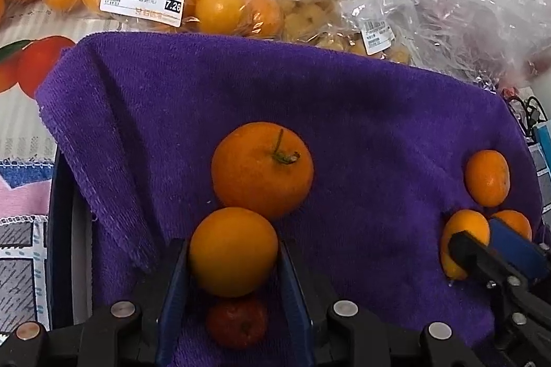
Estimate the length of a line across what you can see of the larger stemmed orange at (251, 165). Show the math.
Physical span ≈ 4.2 cm
Edge pixels: (213, 153), (311, 184)
Span in pixels = √((311 - 213)² + (184 - 153)²) = 103 px
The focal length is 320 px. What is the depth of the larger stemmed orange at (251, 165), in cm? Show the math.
Depth = focal length × physical span / span in pixels = 320 × 4.2 / 103 = 13.0 cm
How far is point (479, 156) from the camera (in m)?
0.183
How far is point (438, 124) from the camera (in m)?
0.195
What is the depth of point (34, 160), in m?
0.137
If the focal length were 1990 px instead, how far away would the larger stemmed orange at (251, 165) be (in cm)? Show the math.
Depth = focal length × physical span / span in pixels = 1990 × 4.2 / 103 = 81.1 cm
